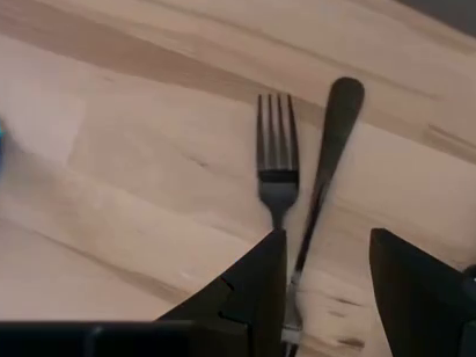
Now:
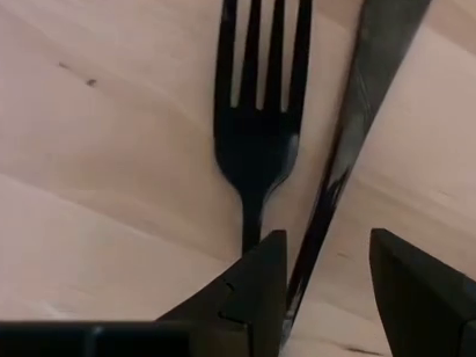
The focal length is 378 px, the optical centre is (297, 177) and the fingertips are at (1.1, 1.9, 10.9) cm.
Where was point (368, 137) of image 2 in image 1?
[333, 180]
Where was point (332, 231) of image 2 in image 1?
[319, 230]
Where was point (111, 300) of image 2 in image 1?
[210, 268]
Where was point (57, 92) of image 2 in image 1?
[187, 169]
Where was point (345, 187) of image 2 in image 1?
[324, 207]
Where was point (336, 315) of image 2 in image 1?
[326, 278]
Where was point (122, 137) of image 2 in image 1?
[216, 188]
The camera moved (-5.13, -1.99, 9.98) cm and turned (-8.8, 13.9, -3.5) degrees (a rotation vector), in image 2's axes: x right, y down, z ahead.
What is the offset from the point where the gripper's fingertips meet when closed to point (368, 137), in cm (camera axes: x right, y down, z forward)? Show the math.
Same point in image 1: (333, 180)
Lens distortion: small
Corrected for the turn = (333, 180) rotated by (8.8, -13.9, 3.5) degrees = (242, 121)
Disparity in x = 242 − 368 = -126 px
Pixels from centre = 242 − 297 = -55 px
Depth = (focal length × move right − pixels from centre × move ahead) / disparity = (378 × (-5.13) − (-55) × 9.98) / (-126) = (-1939.14 − (-548.9)) / (-126) = -1390.24 / (-126) = 11.0 cm
Right of the camera = (x − centre x) × depth / focal length = (368 − 297) × 11.0 / 378 = 2.1 cm
Down from the camera = (y − centre y) × depth / focal length = (137 − 177) × 11.0 / 378 = -1.2 cm
From the fingertips = (right, down, depth) − fingertips = (2.1, -1.2, 11.0) − (1.1, 1.9, 10.9) = (1.0, -3.1, 0.1) cm
Is that point where the fingertips would close? no
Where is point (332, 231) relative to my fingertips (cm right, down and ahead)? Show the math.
Same point in image 1: (319, 230)
Lens distortion: small
Corrected for the turn = (319, 230) rotated by (8.8, -13.9, 3.5) degrees = (225, 170)
Disparity in x = 225 − 332 = -107 px
Pixels from centre = 225 − 297 = -72 px
Depth = (focal length × move right − pixels from centre × move ahead) / disparity = (378 × (-5.13) − (-72) × 9.98) / (-107) = (-1939.14 − (-718.56)) / (-107) = -1220.58 / (-107) = 11.4 cm
Right of the camera = (x − centre x) × depth / focal length = (332 − 297) × 11.4 / 378 = 1.1 cm
Down from the camera = (y − centre y) × depth / focal length = (231 − 177) × 11.4 / 378 = 1.6 cm
From the fingertips = (right, down, depth) − fingertips = (1.1, 1.6, 11.4) − (1.1, 1.9, 10.9) = (0.0, -0.3, 0.5) cm
Is that point where the fingertips would close? maybe
